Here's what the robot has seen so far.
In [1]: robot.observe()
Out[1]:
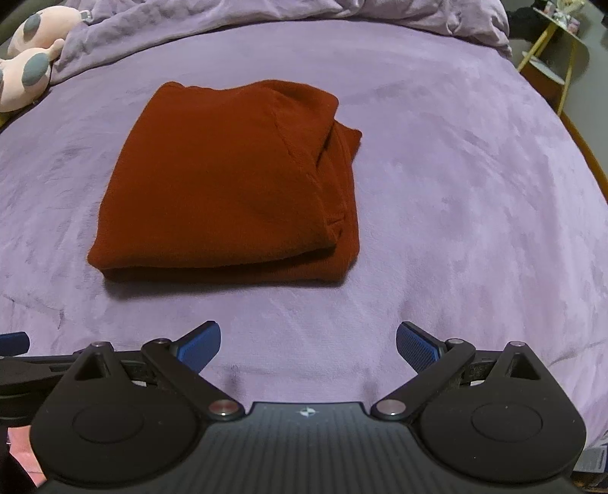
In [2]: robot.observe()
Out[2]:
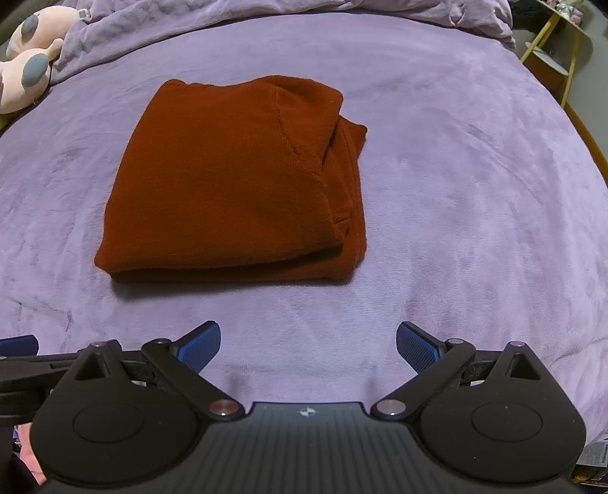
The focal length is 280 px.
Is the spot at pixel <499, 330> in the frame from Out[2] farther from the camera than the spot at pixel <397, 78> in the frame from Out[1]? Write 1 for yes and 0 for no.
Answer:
0
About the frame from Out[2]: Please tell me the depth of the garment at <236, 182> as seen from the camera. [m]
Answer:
roughly 0.206 m
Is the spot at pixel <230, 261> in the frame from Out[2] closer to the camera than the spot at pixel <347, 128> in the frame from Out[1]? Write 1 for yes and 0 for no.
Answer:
1
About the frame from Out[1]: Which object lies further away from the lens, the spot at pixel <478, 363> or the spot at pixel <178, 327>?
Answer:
the spot at pixel <178, 327>
